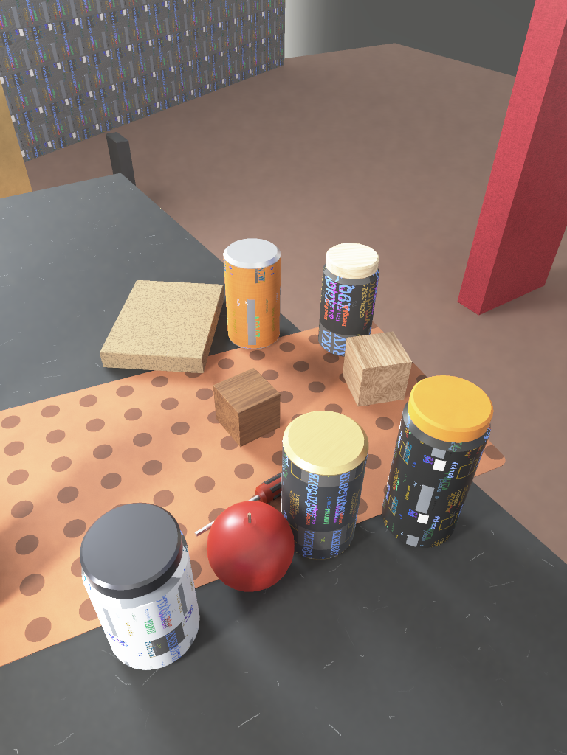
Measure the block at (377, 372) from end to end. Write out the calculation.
Actual span ≈ 7.7 cm
Endpoints: (372, 334), (381, 402)
Apparent span = sqrt((381 - 372)^2 + (402 - 334)^2) = 69 px
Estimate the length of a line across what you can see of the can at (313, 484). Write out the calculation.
Actual span ≈ 6.3 cm
Endpoints: (281, 482), (361, 488)
Apparent span = sqrt((361 - 281)^2 + (488 - 482)^2) = 80 px
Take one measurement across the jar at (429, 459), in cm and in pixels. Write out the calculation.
Actual span ≈ 6.3 cm
Endpoints: (395, 448), (474, 474)
Apparent span = sqrt((474 - 395)^2 + (474 - 448)^2) = 83 px
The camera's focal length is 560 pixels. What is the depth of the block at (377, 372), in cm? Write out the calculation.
Distance = focal length * actual span / apparent span = 560 * 7.7 / 69 = 62.5 cm
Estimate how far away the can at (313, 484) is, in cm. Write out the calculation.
Distance = focal length * actual span / apparent span = 560 * 6.3 / 80 = 44.1 cm
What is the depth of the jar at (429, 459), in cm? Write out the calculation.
Distance = focal length * actual span / apparent span = 560 * 6.3 / 83 = 42.5 cm
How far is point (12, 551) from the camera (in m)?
0.489
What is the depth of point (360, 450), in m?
0.420
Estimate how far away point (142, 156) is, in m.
3.332
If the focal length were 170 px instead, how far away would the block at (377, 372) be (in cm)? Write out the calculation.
Distance = focal length * actual span / apparent span = 170 * 7.7 / 69 = 19.0 cm
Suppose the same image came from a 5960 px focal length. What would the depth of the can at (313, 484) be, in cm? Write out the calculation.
Distance = focal length * actual span / apparent span = 5960 * 6.3 / 80 = 469.4 cm
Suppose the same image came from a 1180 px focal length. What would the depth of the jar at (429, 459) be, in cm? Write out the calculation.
Distance = focal length * actual span / apparent span = 1180 * 6.3 / 83 = 89.6 cm
